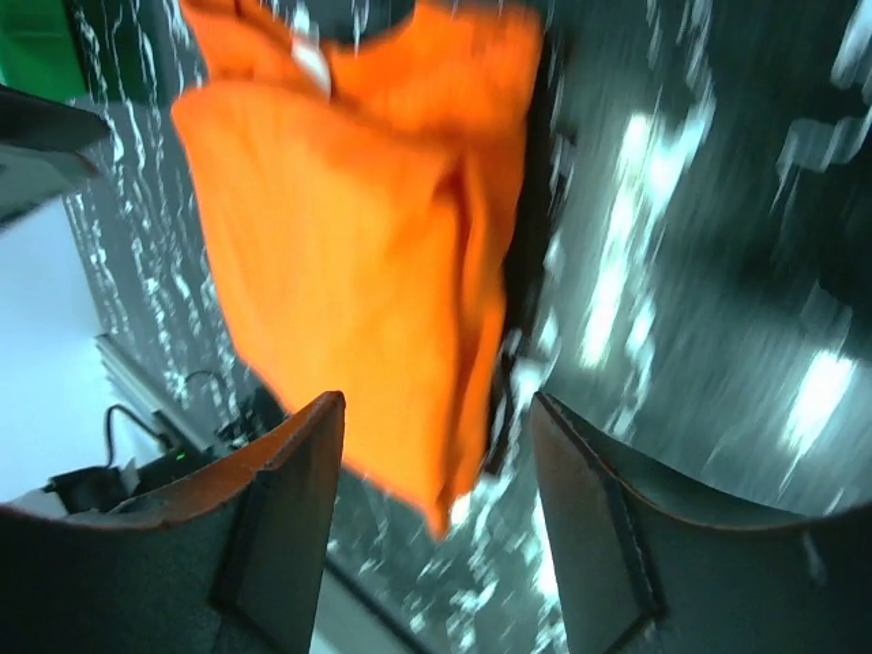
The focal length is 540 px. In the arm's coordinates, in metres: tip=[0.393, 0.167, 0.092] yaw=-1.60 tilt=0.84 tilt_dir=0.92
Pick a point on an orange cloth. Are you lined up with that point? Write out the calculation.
Orange cloth: pixel (359, 205)
Spot straight below the gripper: (580, 317)
Error right in the picture ≈ -0.066 m
Error up in the picture ≈ 0.042 m
Picture right, in the arm's axes = (cos(yaw), sin(yaw)) = (cos(-1.60), sin(-1.60)) = (-0.029, -1.000)
Picture up, in the arm's axes = (-sin(yaw), cos(yaw)) = (1.000, -0.029)
Move = error right * picture right + error up * picture up = -0.066 * (-0.029, -1.000) + 0.042 * (1.000, -0.029) = (0.044, 0.065) m
Target = tip + move = (0.393, 0.167) + (0.044, 0.065) = (0.437, 0.232) m
Distance to move = sqrt(0.044^2 + 0.065^2) = 0.078 m
Lined up (within 0.02 m)? 0.078 >= 0.02, so no
